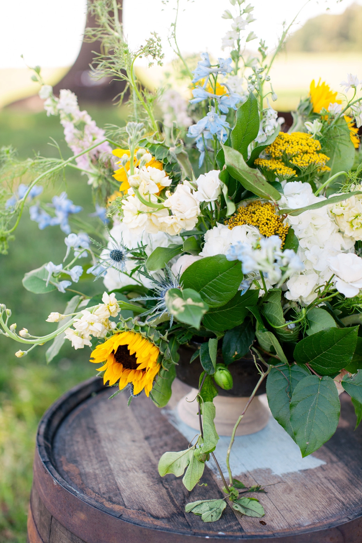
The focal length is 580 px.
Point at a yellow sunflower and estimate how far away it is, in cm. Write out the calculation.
Pixel: (128, 361)
Edges: (96, 346), (156, 375)
Span in the image = √((156 − 96)² + (375 − 346)²) = 67 px
Real span ≈ 8.6 cm
Depth = focal length × real span / span in the image = 580 × 8.6 / 67 = 74.4 cm
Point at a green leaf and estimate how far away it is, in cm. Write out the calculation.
Pixel: (314, 412)
Edges: (307, 455), (318, 377)
Span in the image = √((318 − 307)² + (455 − 377)²) = 79 px
Real span ≈ 10.1 cm
Depth = focal length × real span / span in the image = 580 × 10.1 / 79 = 74.2 cm
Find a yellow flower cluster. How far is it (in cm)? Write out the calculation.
Pixel: (296, 153)
Edges: (265, 150), (329, 157)
Span in the image = √((329 − 265)² + (157 − 150)²) = 64 px
Real span ≈ 8.9 cm
Depth = focal length × real span / span in the image = 580 × 8.9 / 64 = 80.7 cm
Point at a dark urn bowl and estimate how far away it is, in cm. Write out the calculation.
Pixel: (235, 369)
Edges: (178, 363), (265, 384)
Span in the image = √((265 − 178)² + (384 − 363)²) = 89 px
Real span ≈ 13.9 cm
Depth = focal length × real span / span in the image = 580 × 13.9 / 89 = 90.6 cm
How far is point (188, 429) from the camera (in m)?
1.01
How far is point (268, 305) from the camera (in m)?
0.78
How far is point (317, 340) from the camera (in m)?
0.75
